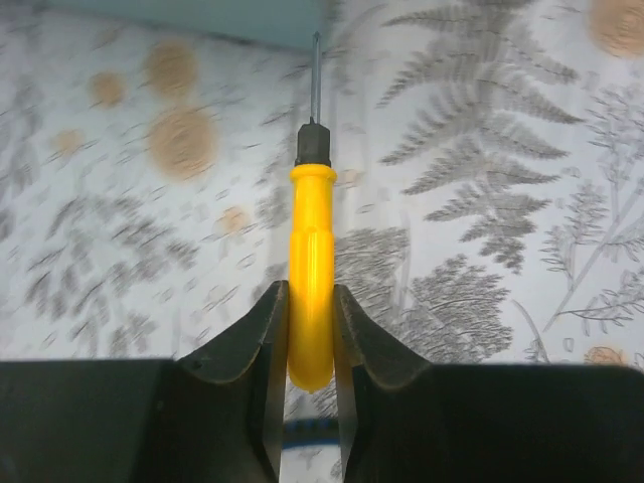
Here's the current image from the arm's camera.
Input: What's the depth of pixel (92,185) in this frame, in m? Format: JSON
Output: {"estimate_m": 0.222}
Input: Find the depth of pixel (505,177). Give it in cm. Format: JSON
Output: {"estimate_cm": 19.9}
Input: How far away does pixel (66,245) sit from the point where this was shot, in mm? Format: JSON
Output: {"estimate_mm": 224}
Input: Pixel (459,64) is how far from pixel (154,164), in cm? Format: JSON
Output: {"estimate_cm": 17.1}
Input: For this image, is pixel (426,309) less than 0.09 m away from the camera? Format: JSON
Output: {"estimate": false}
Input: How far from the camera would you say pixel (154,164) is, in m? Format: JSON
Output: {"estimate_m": 0.218}
